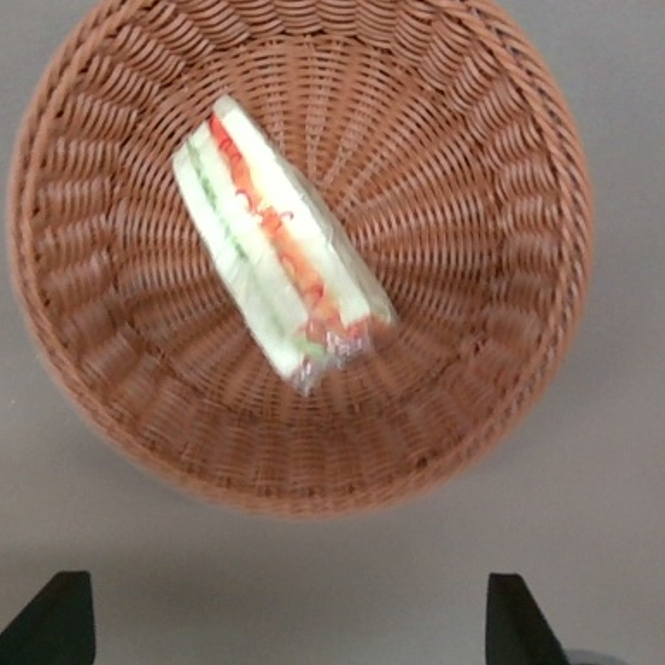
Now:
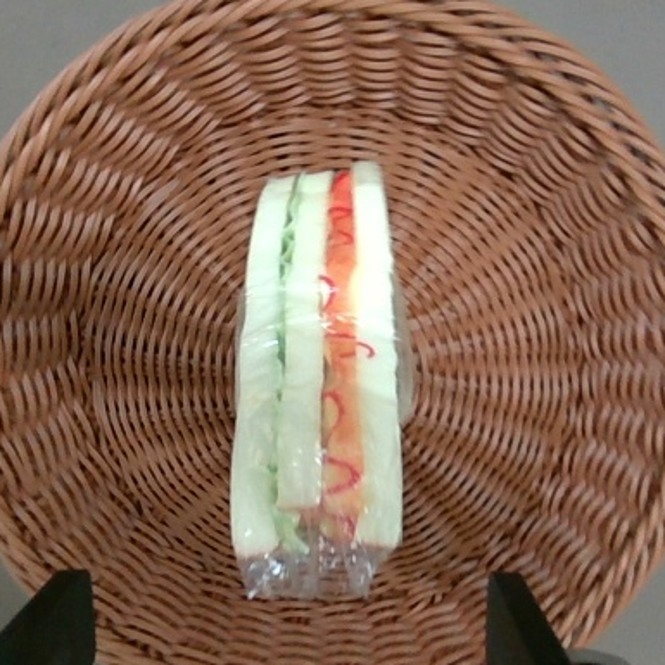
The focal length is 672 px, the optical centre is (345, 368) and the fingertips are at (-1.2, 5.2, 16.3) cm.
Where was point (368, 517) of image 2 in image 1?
[344, 306]
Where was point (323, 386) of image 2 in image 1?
[276, 253]
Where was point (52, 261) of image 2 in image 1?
[91, 303]
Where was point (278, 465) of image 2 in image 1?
[275, 313]
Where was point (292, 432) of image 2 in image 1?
[269, 289]
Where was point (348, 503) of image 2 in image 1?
[327, 307]
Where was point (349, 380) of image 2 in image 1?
[287, 239]
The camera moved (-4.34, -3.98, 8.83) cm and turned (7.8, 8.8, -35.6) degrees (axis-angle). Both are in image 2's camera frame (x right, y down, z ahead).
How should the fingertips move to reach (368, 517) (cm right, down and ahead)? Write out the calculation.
Match in image 1: (344, 306)
Lens distortion: small
With the camera's turn undone = (344, 306) rotated by (-7.8, -8.8, 35.6) degrees = (256, 372)
Disparity in y = 372 - 517 = -145 px
Pixels from centre = 372 - 368 = 4 px
Depth = (focal length × move down - pixels from centre × move ahead) / disparity = (672 × (-3.98) - 4 × 8.83) / (-145) = (-2674.56 - 35.32) / (-145) = -2709.88 / (-145) = 18.7 cm
Right of the camera = (x - centre x) × depth / focal length = (368 - 345) × 18.7 / 672 = 0.6 cm
Down from the camera = (y - centre y) × depth / focal length = (517 - 368) × 18.7 / 672 = 4.1 cm
From the fingertips = (right, down, depth) - fingertips = (0.6, 4.1, 18.7) - (-1.2, 5.2, 16.3) = (1.8, -1.1, 2.4) cm
Would the fingertips close on that exact spot? no
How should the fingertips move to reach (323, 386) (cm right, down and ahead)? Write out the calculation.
Match in image 1: (276, 253)
Lens distortion: small
With the camera's turn undone = (276, 253) rotated by (-7.8, -8.8, 35.6) degrees = (231, 289)
Disparity in y = 289 - 386 = -97 px
Pixels from centre = 289 - 368 = -79 px
Depth = (focal length × move down - pixels from centre × move ahead) / disparity = (672 × (-3.98) - (-79) × 8.83) / (-97) = (-2674.56 - (-697.57)) / (-97) = -1976.99 / (-97) = 20.4 cm
Right of the camera = (x - centre x) × depth / focal length = (323 - 345) × 20.4 / 672 = -0.7 cm
Down from the camera = (y - centre y) × depth / focal length = (386 - 368) × 20.4 / 672 = 0.5 cm
From the fingertips = (right, down, depth) - fingertips = (-0.7, 0.5, 20.4) - (-1.2, 5.2, 16.3) = (0.5, -4.7, 4.1) cm
Would the fingertips close on that exact spot? no
